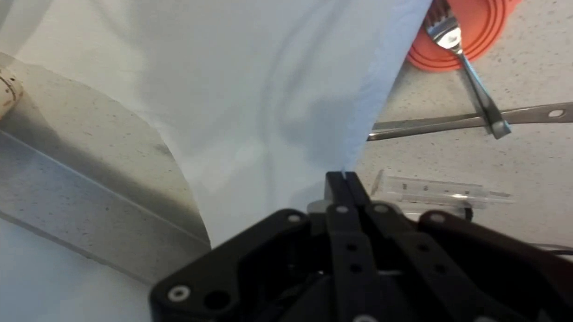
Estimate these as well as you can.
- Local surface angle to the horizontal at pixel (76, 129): 0°
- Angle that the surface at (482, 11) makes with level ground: 4°
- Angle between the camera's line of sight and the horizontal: 49°
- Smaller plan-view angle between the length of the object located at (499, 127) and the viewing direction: 41°
